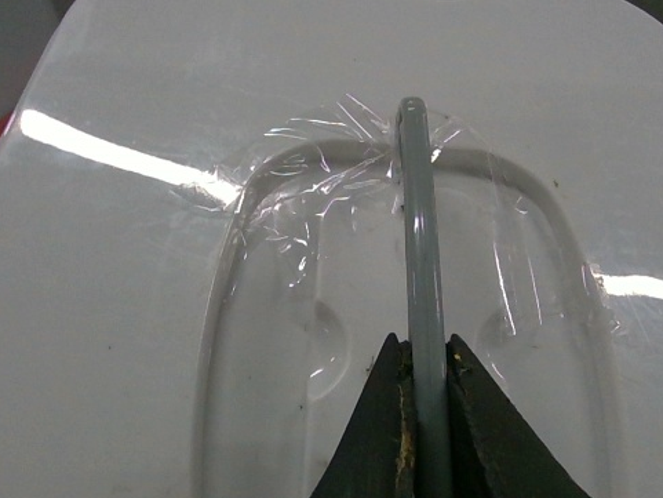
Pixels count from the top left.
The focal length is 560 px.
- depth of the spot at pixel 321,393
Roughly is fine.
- 0.12m
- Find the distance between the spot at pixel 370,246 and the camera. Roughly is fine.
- 0.14m
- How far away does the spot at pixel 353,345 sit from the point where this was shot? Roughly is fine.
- 0.13m
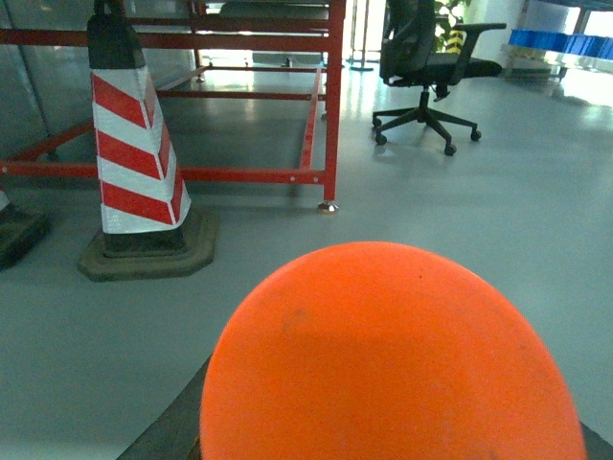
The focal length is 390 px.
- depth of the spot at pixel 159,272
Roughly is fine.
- 1.06m
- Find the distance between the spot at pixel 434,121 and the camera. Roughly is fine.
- 2.08m
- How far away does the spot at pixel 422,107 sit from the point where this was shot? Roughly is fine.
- 2.16m
